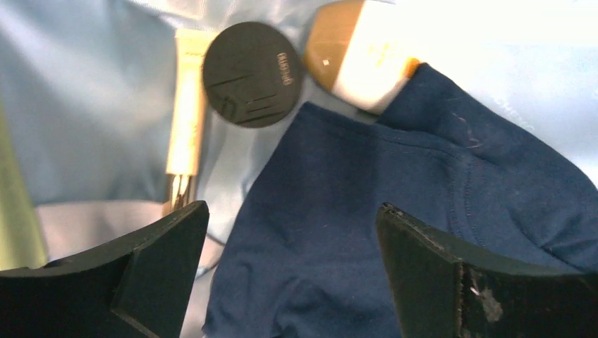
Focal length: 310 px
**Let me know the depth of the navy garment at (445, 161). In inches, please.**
6.2 inches, roughly.

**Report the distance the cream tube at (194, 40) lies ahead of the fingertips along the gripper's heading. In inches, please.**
Roughly 4.3 inches ahead of the tips.

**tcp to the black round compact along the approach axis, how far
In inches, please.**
3.1 inches from the fingertips.

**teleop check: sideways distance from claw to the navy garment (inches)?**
About 3.2 inches to the right.

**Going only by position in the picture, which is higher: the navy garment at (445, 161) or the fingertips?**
In the picture, the navy garment at (445, 161) appears higher than the fingertips.

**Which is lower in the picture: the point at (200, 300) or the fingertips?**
The point at (200, 300) is lower in the picture.

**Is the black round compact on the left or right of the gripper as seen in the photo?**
Left, as far as I can tell.

